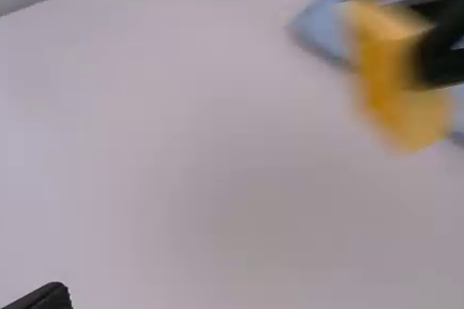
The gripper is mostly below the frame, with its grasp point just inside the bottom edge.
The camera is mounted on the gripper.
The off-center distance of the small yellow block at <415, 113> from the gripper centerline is 0.043 meters right.
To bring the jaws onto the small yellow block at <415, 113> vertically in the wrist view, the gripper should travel 0.027 meters up.
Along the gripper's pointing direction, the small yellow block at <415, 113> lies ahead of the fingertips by 0.051 meters.
